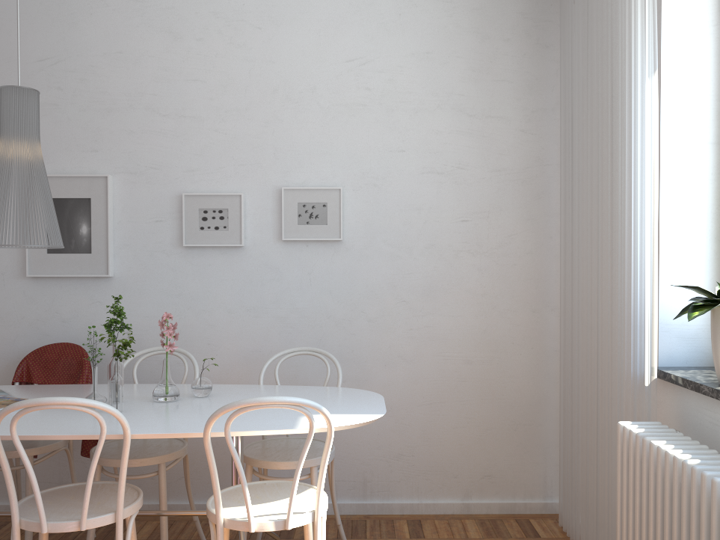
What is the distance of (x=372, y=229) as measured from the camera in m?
3.48

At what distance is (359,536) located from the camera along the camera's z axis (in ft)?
10.4

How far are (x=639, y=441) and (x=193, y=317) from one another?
228 cm

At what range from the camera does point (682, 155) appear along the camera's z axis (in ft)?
7.80

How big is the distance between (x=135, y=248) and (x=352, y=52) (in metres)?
1.52

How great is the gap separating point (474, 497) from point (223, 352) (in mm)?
1532

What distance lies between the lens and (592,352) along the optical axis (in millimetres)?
2833

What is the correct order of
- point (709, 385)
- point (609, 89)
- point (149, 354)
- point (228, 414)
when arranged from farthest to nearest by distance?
point (149, 354)
point (609, 89)
point (228, 414)
point (709, 385)

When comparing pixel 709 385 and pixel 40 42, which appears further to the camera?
pixel 40 42

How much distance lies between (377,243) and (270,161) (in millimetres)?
704

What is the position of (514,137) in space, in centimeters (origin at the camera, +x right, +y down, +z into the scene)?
(81, -69, 348)

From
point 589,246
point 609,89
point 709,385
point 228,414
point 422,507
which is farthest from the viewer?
point 422,507

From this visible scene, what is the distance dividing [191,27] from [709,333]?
2.83 m

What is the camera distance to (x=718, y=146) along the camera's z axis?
93.6 inches

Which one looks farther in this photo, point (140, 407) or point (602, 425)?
point (602, 425)

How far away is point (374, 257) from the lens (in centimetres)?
348

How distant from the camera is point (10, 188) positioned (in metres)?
2.39

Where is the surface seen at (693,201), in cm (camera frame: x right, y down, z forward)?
(120, -25, 238)

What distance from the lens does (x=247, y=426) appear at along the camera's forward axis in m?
2.16

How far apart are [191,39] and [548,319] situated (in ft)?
7.78

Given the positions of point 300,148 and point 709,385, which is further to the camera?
point 300,148

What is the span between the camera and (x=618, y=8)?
2545mm

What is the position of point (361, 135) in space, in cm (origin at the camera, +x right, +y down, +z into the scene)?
(1, -70, 348)
